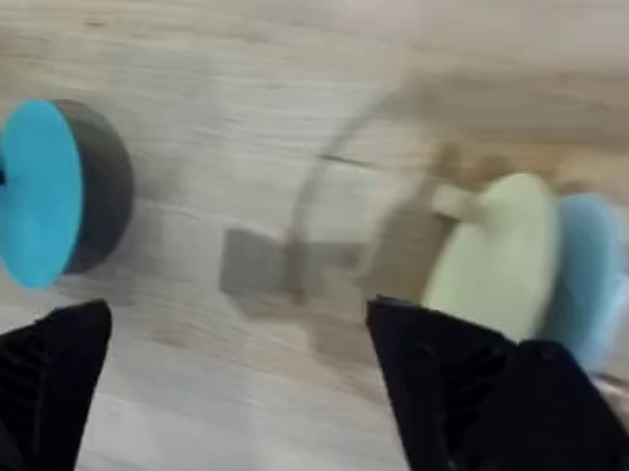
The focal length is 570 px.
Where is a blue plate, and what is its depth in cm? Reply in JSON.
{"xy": [36, 203], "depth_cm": 35.8}
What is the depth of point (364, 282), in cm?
32.7
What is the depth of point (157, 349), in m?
0.374
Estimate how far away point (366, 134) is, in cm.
31.4
